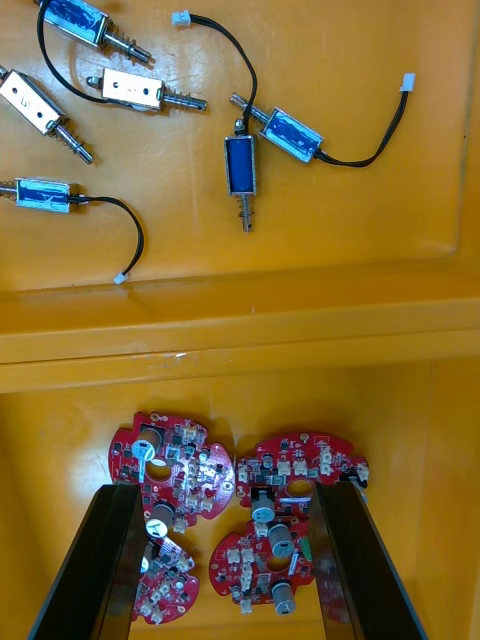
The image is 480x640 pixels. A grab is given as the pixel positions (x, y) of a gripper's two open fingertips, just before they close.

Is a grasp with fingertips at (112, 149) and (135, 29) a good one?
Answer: No

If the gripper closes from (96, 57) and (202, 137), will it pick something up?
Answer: No

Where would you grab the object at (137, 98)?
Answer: [[98, 149], [175, 29]]

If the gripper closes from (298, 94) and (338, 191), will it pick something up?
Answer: No

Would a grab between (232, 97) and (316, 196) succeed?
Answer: No

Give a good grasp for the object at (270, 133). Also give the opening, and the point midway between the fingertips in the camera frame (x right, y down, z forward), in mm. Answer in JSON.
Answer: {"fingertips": [[209, 198], [321, 106]], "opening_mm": 76, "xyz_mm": [18, -85, 213]}

